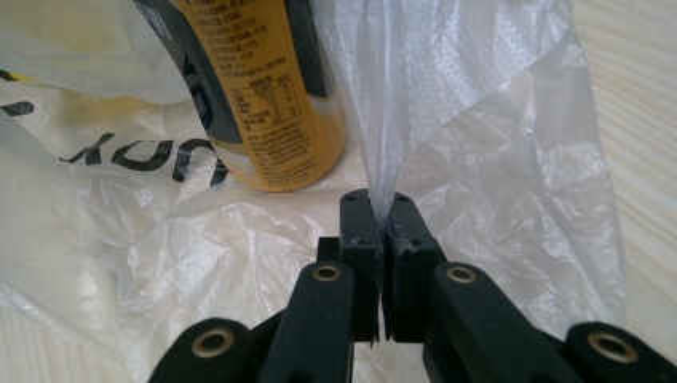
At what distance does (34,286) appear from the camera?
0.471 ft

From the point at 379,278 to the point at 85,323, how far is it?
0.419 ft

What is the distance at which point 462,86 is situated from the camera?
16.1cm

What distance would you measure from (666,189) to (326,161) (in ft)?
0.47

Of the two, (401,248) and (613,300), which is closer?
(401,248)

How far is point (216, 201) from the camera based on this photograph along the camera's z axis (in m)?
0.15

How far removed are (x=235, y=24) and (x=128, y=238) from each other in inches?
4.38

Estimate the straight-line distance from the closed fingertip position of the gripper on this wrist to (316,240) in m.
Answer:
0.03

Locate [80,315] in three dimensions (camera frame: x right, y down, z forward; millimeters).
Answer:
(-102, 49, 136)

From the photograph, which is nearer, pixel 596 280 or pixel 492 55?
pixel 596 280

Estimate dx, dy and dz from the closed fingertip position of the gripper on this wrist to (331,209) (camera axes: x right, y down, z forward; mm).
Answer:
(-12, 1, 35)

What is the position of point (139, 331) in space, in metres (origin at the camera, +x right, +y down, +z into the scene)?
(-0.075, 0.053, 0.130)

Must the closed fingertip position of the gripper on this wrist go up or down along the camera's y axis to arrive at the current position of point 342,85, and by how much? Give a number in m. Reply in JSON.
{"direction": "up", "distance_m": 0.042}

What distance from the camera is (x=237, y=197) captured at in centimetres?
15.4

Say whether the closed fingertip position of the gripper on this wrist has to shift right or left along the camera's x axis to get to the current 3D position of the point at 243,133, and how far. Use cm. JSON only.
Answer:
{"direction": "left", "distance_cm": 4.1}

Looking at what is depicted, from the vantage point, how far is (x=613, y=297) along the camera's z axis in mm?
123

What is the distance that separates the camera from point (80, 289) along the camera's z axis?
0.462 ft

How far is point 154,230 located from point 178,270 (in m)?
0.02

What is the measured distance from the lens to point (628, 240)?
13.4cm

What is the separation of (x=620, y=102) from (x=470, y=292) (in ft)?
0.55

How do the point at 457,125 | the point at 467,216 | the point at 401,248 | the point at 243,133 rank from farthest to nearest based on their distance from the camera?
1. the point at 457,125
2. the point at 467,216
3. the point at 243,133
4. the point at 401,248

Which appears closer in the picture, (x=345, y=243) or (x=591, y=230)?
(x=345, y=243)

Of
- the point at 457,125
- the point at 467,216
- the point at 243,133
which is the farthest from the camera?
the point at 457,125

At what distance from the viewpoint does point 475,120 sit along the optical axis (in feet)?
0.53

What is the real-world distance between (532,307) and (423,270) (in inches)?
2.47

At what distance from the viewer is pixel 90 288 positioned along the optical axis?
141mm

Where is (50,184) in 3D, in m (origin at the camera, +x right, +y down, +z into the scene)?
(-0.134, -0.003, 0.160)
